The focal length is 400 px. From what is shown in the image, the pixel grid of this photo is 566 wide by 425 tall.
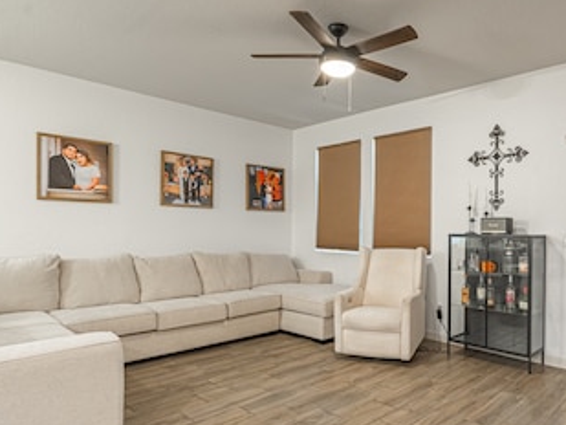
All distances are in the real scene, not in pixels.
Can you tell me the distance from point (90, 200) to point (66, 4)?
2.12 meters

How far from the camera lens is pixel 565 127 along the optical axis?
312 centimetres

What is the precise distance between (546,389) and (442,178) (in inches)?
90.2

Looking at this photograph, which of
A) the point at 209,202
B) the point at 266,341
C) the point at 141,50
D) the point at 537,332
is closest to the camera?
the point at 537,332

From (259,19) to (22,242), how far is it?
314cm

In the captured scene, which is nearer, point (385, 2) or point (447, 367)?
point (385, 2)

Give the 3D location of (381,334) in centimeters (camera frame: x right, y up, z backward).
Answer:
(96, -113, -353)

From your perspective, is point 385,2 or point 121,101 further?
point 121,101

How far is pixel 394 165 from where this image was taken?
15.3ft

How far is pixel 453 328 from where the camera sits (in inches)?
156

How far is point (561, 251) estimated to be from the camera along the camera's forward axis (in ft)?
10.2

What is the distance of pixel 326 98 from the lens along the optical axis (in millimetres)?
4607

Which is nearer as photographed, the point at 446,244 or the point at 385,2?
the point at 385,2

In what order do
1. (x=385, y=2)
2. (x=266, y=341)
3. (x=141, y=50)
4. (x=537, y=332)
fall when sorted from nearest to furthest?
(x=385, y=2)
(x=537, y=332)
(x=141, y=50)
(x=266, y=341)

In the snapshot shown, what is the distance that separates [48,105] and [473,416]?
4.70 m

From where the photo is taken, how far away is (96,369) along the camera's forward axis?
2.33m

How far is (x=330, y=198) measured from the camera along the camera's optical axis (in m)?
5.57

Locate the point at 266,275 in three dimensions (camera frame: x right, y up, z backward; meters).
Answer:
(-0.11, -0.85, -5.43)

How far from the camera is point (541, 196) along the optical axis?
10.7 feet

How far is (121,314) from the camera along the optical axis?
13.0 feet

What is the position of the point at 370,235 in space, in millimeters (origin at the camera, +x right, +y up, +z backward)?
(1198, -302, -4984)

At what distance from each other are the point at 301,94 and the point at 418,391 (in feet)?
10.7

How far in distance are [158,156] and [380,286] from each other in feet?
9.80
